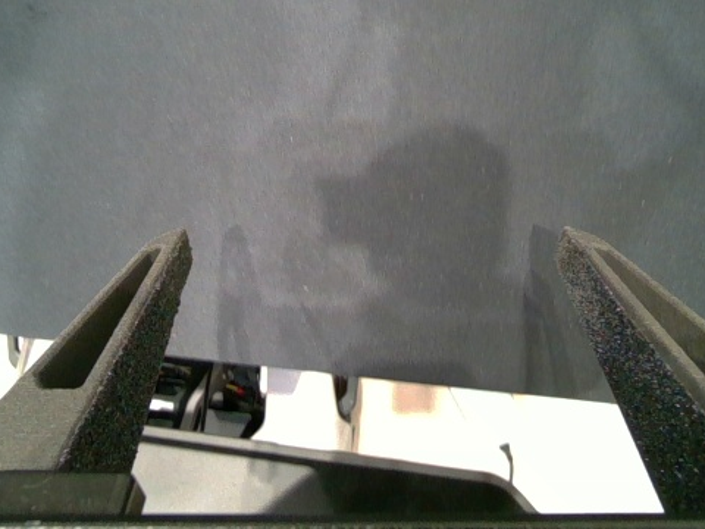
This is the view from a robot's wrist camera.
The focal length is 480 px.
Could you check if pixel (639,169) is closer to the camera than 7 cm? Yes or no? No
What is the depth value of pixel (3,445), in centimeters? Roughly 6.4 cm
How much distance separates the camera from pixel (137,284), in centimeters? Roughly 9.9 cm
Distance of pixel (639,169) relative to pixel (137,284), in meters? Roughly 0.146 m
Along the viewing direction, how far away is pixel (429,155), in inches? Roughly 6.0 in
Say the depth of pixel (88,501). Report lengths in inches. Roughly 2.3 in
